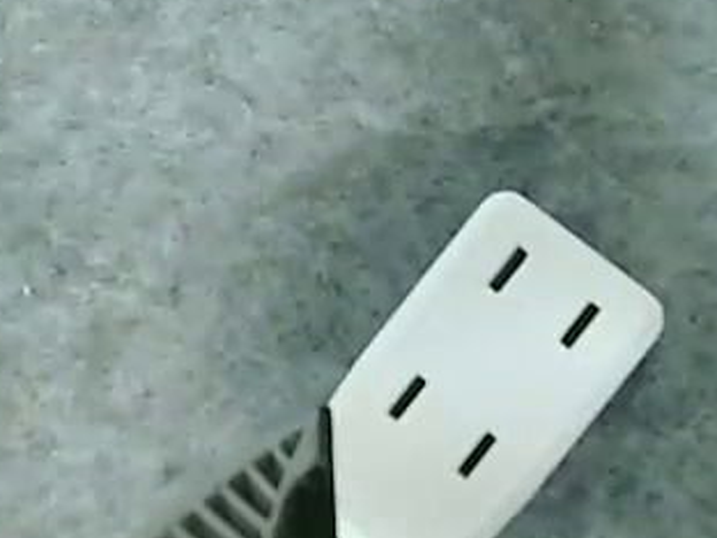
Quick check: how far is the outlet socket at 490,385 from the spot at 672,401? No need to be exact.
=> Best guess: 3cm.
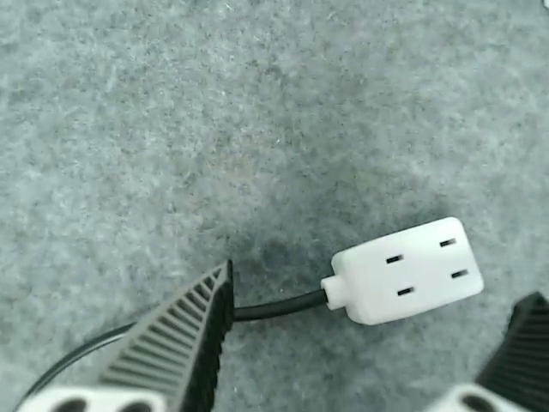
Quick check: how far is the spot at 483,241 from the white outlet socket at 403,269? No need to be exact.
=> Best guess: 5cm.
